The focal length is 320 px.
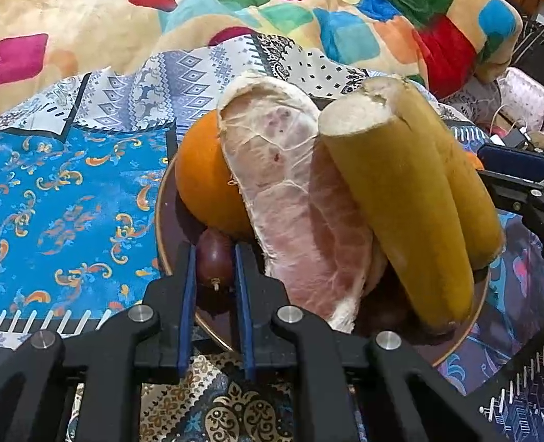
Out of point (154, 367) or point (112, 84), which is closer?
point (154, 367)

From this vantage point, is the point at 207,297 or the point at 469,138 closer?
the point at 207,297

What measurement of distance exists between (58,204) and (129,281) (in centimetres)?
6.8

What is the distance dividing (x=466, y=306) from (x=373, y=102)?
0.098 m

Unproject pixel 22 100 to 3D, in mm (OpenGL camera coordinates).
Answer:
(-300, 137, -281)

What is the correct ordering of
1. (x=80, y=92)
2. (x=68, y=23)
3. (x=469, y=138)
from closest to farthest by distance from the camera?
(x=469, y=138) < (x=80, y=92) < (x=68, y=23)

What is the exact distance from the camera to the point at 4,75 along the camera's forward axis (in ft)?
0.903

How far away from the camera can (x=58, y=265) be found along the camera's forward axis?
5.55 inches

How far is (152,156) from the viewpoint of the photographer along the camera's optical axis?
19.0cm

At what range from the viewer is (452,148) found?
0.125 m

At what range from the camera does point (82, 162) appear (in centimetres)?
17.5

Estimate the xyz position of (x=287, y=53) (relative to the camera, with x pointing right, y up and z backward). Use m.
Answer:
(0.024, 0.195, -0.343)

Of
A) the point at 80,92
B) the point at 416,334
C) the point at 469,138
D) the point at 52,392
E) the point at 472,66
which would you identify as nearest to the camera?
the point at 52,392

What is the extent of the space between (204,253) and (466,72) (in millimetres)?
620

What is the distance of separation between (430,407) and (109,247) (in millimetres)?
158

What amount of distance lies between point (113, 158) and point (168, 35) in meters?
0.231

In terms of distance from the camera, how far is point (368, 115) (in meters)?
0.088

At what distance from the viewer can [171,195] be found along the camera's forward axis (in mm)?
161

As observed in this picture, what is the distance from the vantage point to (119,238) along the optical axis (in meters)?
0.159

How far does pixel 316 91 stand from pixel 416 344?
30.5 cm

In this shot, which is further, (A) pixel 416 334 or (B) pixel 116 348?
(A) pixel 416 334

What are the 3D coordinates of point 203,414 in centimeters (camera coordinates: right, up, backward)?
(-2.5, -8.6, -12.0)

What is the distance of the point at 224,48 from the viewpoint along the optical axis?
322 mm
